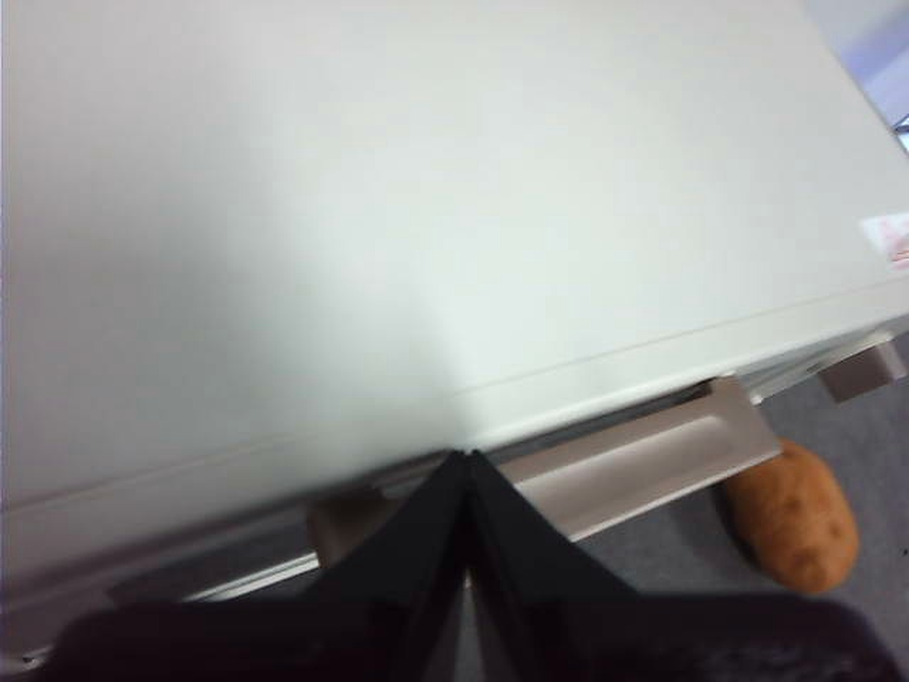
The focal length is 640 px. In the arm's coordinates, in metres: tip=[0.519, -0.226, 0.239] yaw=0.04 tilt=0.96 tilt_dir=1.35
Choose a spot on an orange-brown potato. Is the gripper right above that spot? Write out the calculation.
Orange-brown potato: pixel (790, 505)
Where the gripper would land: (455, 510)
Error right in the image ≈ 0.257 m
Error up in the image ≈ 0.076 m
Image right, in the arm's axes = (cos(yaw), sin(yaw)) = (cos(0.04), sin(0.04)) = (0.999, 0.040)
Image up, in the arm's axes = (-sin(yaw), cos(yaw)) = (-0.040, 0.999)
Move = error right × image right + error up × image up = 0.257 × (0.999, 0.040) + 0.076 × (-0.040, 0.999) = (0.254, 0.086) m
Goal = tip + move = (0.519, -0.226) + (0.254, 0.086) = (0.773, -0.140) m
Distance to move = √(0.254² + 0.086²) = 0.268 m
Lined up (within 0.02 m)? 0.268 ≥ 0.02, so no
